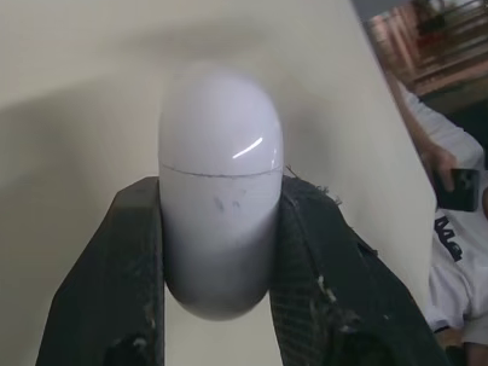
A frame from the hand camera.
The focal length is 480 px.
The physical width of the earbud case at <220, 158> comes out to 0.8 inches.
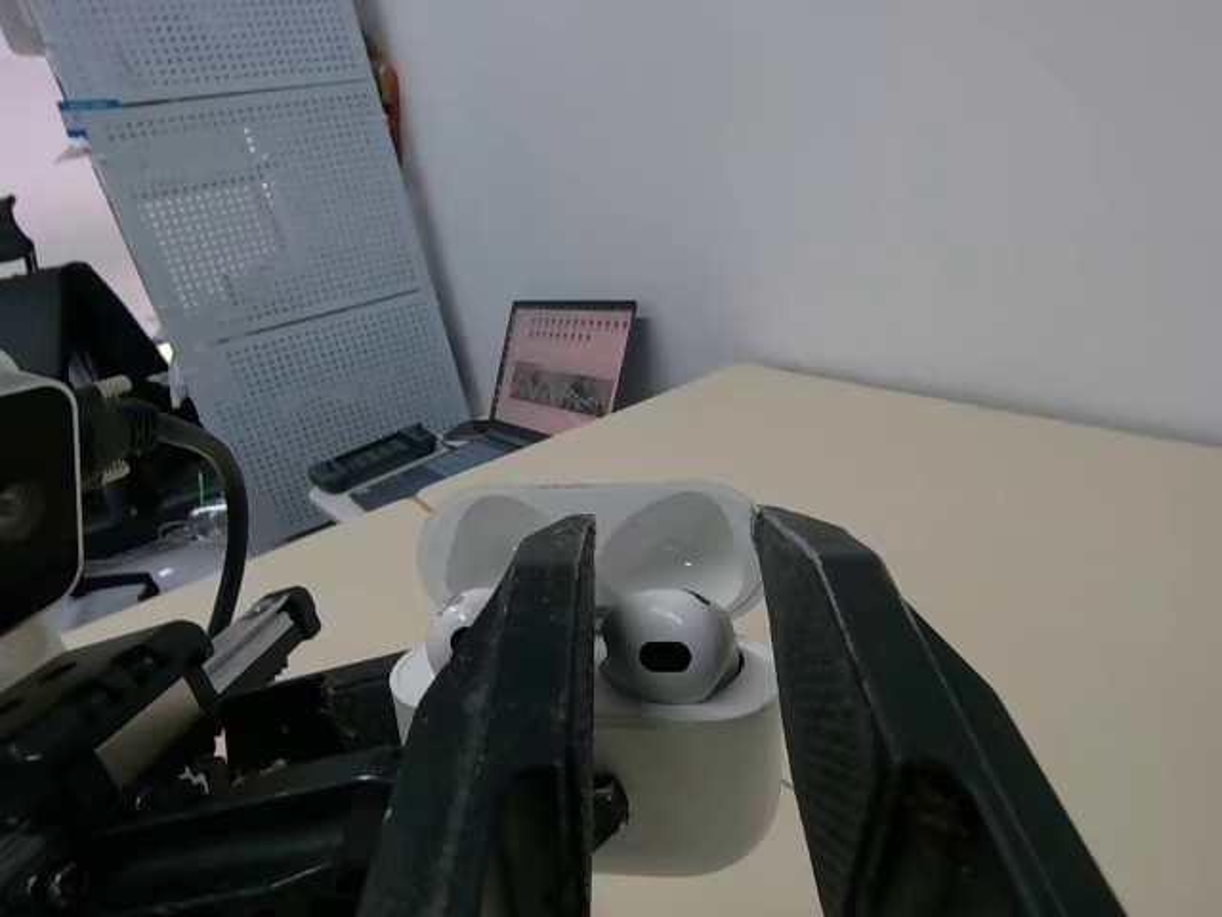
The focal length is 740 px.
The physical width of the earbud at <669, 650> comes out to 0.7 inches.
